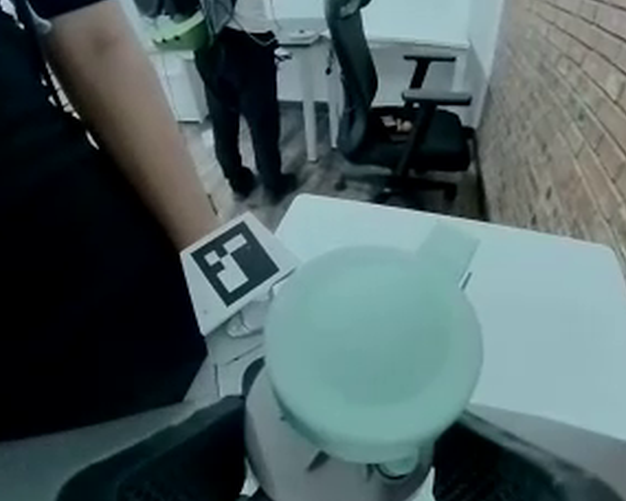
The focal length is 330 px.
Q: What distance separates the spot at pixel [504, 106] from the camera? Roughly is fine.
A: approximately 139 centimeters
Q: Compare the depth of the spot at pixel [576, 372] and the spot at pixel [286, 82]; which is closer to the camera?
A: the spot at pixel [576, 372]
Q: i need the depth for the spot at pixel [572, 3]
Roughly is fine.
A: approximately 64 centimeters
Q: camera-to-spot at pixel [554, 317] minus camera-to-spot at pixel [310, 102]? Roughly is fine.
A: approximately -144 centimeters
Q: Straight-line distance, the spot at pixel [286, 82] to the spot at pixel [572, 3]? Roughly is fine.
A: approximately 218 centimeters
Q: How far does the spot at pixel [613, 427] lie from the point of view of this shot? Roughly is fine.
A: approximately 28 centimeters
